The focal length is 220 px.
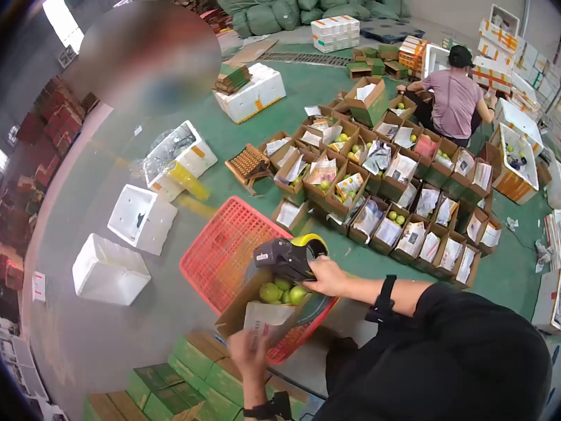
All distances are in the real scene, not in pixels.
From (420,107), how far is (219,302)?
1.909 meters

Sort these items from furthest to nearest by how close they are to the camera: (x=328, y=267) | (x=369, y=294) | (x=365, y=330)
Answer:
(x=365, y=330) → (x=328, y=267) → (x=369, y=294)

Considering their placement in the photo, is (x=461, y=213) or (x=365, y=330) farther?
(x=461, y=213)

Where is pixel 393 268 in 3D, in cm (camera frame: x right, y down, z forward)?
(72.8, 38.1, 122.3)

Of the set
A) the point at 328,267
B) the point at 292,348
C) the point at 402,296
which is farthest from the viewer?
the point at 292,348

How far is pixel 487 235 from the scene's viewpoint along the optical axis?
0.887 m

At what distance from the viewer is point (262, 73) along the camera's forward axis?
190.1 centimetres

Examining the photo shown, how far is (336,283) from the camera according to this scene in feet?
1.333

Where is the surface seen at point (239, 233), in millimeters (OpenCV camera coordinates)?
(-156, 89, 813)

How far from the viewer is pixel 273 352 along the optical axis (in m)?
0.605

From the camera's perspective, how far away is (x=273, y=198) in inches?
64.96

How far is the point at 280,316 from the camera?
0.514 meters

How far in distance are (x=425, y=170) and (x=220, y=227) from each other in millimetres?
1178

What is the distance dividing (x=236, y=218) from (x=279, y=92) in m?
1.717

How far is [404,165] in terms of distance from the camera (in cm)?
101.3

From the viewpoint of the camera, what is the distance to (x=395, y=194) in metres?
1.097

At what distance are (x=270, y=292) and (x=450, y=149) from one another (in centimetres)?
126.1

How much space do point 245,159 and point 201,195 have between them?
480mm

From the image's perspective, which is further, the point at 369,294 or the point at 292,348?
the point at 292,348

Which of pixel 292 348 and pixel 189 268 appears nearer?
pixel 292 348

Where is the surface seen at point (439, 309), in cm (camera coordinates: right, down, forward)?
(23.3, 14.9, 23.0)

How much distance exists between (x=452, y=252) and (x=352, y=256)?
670 mm

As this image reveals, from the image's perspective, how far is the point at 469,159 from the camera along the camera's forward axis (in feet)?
3.046
